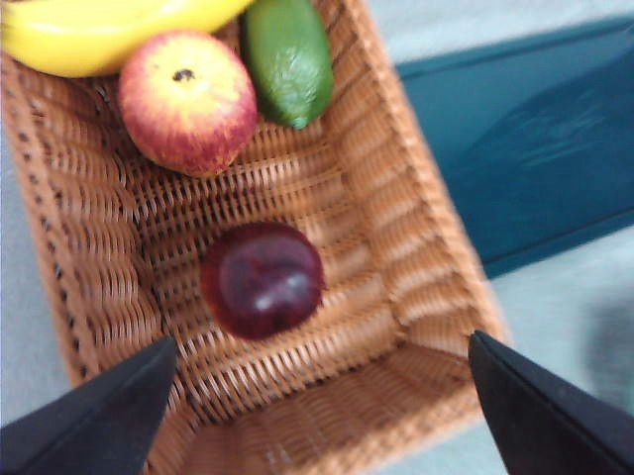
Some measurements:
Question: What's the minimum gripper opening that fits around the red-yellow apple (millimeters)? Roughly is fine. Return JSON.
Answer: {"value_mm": 67}

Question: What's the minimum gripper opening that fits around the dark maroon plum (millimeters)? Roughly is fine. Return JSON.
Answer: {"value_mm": 61}

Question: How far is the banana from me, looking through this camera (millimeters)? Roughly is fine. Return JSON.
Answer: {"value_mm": 224}

